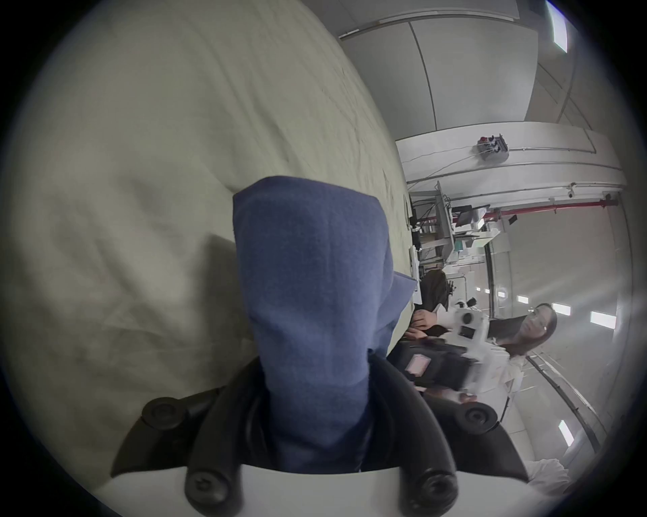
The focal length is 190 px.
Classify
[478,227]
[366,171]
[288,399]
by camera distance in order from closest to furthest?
[288,399] < [366,171] < [478,227]

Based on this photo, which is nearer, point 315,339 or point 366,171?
point 315,339

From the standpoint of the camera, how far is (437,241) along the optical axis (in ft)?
5.49

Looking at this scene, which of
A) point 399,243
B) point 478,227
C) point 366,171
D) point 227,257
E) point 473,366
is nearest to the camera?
point 227,257

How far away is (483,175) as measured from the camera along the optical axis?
1662 millimetres

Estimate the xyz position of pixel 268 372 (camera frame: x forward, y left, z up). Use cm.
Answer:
(6.2, 2.1, -4.3)

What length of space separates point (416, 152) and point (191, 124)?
2.69m

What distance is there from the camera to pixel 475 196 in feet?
6.00

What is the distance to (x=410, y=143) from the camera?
2070 millimetres

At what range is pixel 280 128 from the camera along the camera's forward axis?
0.12 m

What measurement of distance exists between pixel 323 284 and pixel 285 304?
1.4cm

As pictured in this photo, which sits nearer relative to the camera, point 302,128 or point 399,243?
point 302,128

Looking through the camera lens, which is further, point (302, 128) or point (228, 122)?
point (302, 128)

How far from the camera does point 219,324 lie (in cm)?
7.3

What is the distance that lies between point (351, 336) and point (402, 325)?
0.50 m

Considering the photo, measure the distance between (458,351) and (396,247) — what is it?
1.043 feet

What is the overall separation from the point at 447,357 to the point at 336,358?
0.14 m

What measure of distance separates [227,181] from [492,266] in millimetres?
4831

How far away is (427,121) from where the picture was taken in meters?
1.30

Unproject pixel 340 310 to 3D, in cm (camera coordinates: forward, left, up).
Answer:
(6.3, -0.6, -1.7)

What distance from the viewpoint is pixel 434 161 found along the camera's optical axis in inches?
75.09

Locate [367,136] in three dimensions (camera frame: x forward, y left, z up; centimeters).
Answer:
(34.7, -9.4, 26.2)

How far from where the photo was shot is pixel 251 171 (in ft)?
0.31
